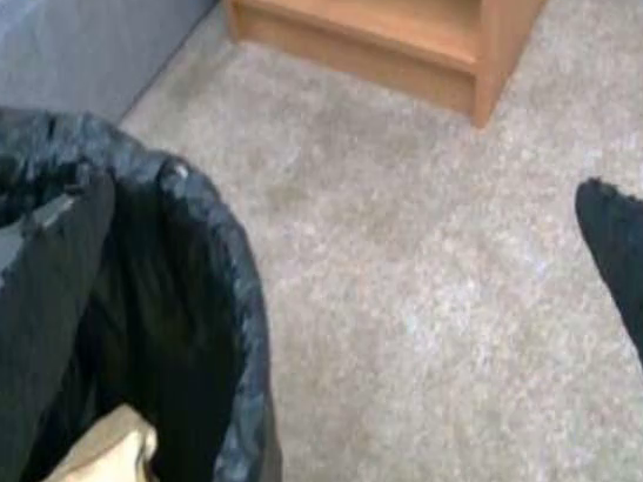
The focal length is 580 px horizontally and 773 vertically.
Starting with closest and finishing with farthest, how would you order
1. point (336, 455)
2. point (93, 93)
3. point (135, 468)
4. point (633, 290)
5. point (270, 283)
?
1. point (633, 290)
2. point (135, 468)
3. point (336, 455)
4. point (270, 283)
5. point (93, 93)

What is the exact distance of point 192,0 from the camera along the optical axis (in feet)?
2.785

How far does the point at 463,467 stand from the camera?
474 mm

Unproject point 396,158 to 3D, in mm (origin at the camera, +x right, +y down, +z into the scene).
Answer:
(91, -74, 679)

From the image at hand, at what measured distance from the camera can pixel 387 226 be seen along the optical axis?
2.047ft

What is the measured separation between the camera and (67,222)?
0.105 m

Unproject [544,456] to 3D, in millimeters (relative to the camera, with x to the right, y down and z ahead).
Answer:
(181, 130, 472)

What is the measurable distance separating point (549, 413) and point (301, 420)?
21.0cm

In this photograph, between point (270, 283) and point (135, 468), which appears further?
point (270, 283)

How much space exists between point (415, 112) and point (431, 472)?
1.186ft

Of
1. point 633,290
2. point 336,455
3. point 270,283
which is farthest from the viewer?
point 270,283

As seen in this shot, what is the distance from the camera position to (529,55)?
0.755m

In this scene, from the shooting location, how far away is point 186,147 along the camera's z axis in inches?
28.92

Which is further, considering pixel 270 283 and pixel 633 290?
pixel 270 283

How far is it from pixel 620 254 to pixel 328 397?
426mm

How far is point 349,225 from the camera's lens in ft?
2.066

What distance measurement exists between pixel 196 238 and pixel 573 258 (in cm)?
42.7

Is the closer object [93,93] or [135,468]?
[135,468]

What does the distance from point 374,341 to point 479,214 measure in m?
0.167

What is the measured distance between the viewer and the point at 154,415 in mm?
392

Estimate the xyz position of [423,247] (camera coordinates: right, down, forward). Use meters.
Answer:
(0.108, 0.005, 0.602)

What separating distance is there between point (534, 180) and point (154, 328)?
1.483 feet

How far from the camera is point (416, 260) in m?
0.594
